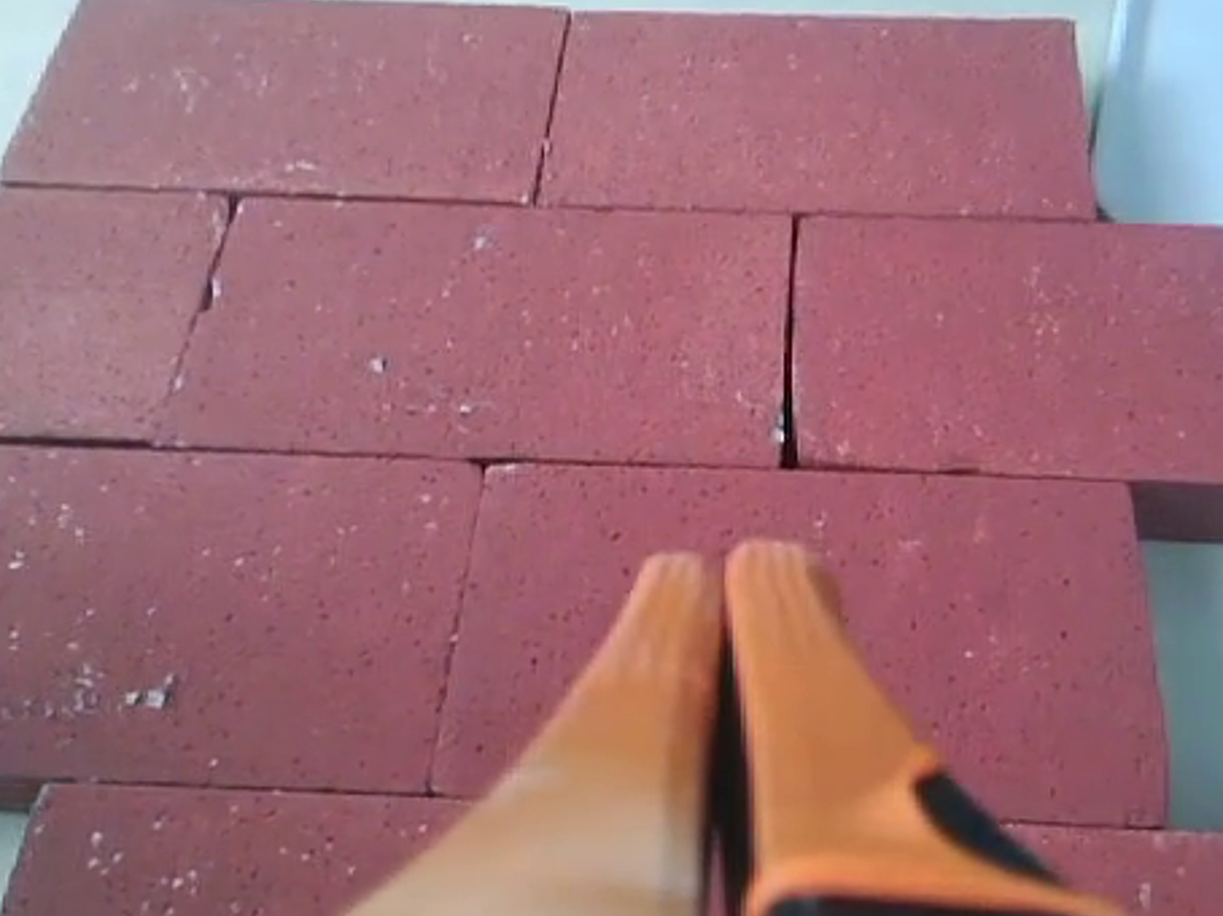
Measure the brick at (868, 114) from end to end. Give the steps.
True span ≈ 23.6 cm
Opposite edges: (555, 108), (1083, 119)
Apparent span = sqrt((1083 - 555)^2 + (119 - 108)^2) = 528 px
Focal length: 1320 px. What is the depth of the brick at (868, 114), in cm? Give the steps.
Depth = focal length * true span / apparent span = 1320 * 23.6 / 528 = 59.0 cm
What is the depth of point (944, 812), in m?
0.077
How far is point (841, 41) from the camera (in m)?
0.621
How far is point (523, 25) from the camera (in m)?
0.633
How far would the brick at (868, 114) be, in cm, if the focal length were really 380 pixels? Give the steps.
Depth = focal length * true span / apparent span = 380 * 23.6 / 528 = 17.0 cm
